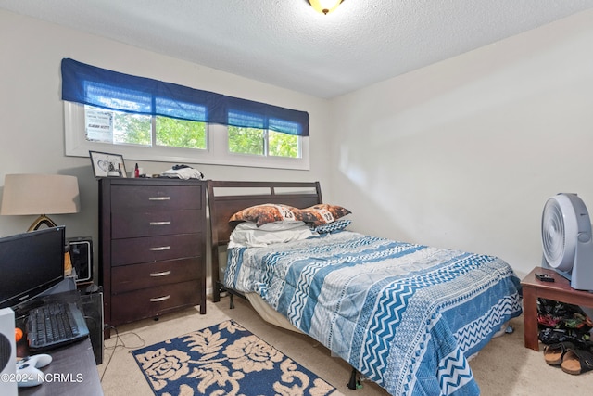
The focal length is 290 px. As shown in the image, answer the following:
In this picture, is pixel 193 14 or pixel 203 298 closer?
pixel 193 14

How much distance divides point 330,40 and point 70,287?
2.58 metres

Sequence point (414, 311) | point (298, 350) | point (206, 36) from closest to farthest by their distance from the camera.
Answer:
point (414, 311) < point (298, 350) < point (206, 36)

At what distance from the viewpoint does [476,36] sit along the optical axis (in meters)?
2.53

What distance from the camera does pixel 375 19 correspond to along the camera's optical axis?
2244mm

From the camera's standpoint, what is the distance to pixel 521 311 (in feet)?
7.07

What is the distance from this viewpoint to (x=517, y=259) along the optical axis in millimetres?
2561

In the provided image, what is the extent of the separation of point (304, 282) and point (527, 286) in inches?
60.8

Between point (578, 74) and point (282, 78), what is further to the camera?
point (282, 78)

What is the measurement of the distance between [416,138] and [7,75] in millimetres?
3614

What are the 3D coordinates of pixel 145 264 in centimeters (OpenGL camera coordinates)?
(-120, -53, -232)

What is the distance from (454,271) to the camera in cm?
190

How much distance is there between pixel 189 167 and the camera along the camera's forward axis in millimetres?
2725

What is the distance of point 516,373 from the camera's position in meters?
1.77

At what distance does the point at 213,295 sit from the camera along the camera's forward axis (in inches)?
114

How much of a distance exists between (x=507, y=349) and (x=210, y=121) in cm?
320

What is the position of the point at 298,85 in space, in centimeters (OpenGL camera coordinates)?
(3, 140, -366)

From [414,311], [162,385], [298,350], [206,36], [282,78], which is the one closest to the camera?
[414,311]

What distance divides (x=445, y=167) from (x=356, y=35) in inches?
61.5

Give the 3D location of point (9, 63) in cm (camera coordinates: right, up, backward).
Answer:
(-211, 99, -215)

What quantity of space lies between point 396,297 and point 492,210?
71.0 inches

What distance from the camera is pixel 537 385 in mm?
1669

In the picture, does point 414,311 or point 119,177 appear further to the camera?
point 119,177
